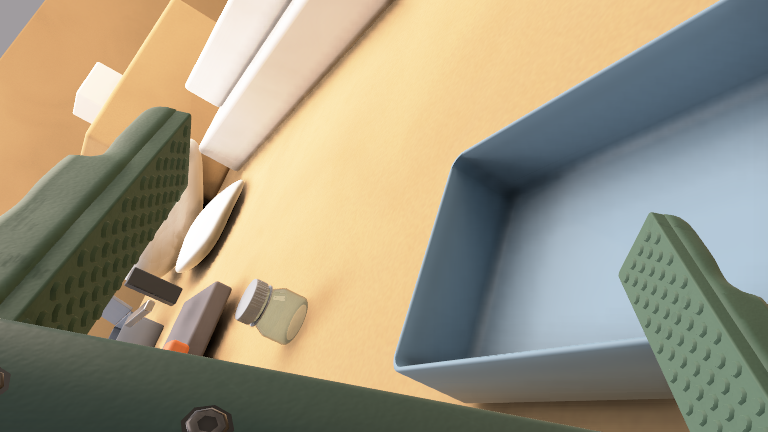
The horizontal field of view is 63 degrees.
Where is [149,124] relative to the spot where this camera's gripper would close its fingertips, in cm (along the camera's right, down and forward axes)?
(-5.8, -1.5, -2.0)

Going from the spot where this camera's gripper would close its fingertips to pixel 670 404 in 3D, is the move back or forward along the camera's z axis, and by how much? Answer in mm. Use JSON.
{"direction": "forward", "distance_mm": 86}

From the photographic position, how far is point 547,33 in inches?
19.17

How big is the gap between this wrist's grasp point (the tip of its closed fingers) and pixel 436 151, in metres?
0.42

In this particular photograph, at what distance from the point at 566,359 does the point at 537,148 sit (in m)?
0.15

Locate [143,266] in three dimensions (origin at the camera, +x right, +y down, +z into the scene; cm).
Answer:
(-67.5, 14.2, 174.9)

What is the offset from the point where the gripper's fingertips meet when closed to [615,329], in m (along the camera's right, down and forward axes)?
(0.092, 0.053, 0.117)

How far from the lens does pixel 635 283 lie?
15.0cm

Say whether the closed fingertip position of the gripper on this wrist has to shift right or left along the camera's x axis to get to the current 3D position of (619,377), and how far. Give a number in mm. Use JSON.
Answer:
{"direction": "right", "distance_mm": 77}

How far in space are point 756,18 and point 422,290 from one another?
199mm

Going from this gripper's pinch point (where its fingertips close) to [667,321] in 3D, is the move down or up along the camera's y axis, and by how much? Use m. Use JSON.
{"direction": "down", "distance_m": 0.027}

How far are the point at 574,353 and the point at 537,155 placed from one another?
162mm

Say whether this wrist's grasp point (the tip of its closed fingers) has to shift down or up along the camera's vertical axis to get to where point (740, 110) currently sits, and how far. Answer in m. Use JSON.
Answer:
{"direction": "up", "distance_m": 0.041}

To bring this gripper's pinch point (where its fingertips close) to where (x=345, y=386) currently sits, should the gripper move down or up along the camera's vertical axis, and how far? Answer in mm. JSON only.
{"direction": "down", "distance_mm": 22}

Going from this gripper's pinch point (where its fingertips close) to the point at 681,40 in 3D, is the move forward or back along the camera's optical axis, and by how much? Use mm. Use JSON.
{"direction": "forward", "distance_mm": 106}

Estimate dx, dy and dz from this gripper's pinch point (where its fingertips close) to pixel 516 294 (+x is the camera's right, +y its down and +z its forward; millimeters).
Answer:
(65, 48, 191)

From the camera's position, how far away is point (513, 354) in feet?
0.80

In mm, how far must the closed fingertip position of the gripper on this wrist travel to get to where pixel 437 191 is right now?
372

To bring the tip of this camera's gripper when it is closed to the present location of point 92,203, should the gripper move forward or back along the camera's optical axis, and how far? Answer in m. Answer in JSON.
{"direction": "back", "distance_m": 0.047}

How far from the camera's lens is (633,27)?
38.6 cm
